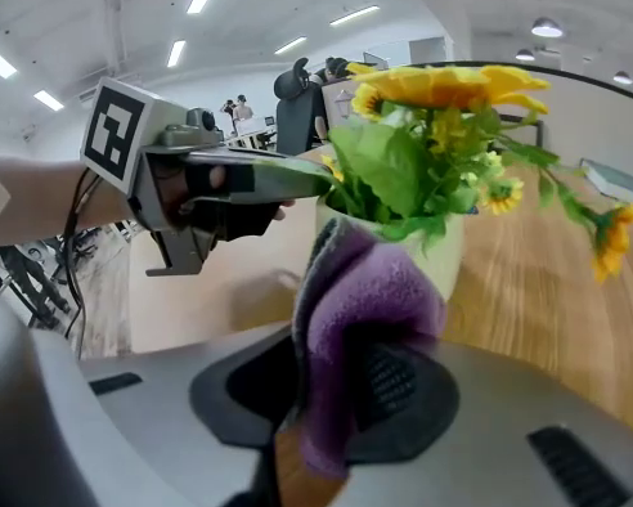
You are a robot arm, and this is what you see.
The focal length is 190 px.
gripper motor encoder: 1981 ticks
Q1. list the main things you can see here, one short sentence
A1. There's a cloth, a potted plant with yellow flowers, a wooden table, a second gripper with a marker cube held by a person's arm, an office chair and some people in the background.

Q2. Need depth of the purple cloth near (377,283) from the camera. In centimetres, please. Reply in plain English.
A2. 8.3 centimeters.

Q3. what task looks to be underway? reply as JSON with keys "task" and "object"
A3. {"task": "apparently wiping or cleaning around a potted plant on a table", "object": "cloth"}

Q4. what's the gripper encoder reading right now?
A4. The gripper motor encoder reads 1981 ticks.

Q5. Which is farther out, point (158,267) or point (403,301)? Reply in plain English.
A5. Point (158,267) is farther.

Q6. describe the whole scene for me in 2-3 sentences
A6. A gripper is holding a purple and grey cloth in front of a pale pot of yellow flowers on a wooden table. On the left, a person's arm holds another gripper device with a black and white marker cube on it, close to the plant. Behind is a bright office with ceiling lights, a dark office chair and a few people.

